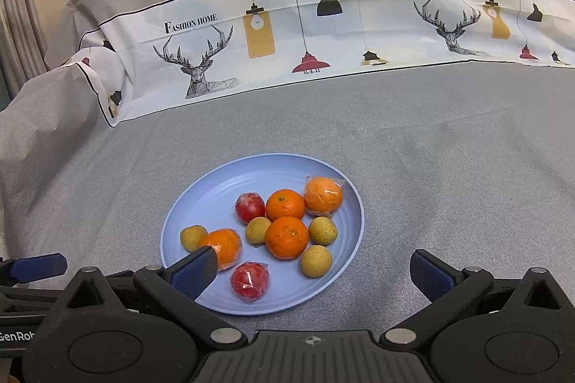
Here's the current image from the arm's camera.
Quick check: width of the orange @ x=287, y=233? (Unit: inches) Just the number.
1.5
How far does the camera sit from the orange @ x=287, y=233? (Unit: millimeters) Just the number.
251
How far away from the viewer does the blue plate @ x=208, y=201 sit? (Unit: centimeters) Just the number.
32.4
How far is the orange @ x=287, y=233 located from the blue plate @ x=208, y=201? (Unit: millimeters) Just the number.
124
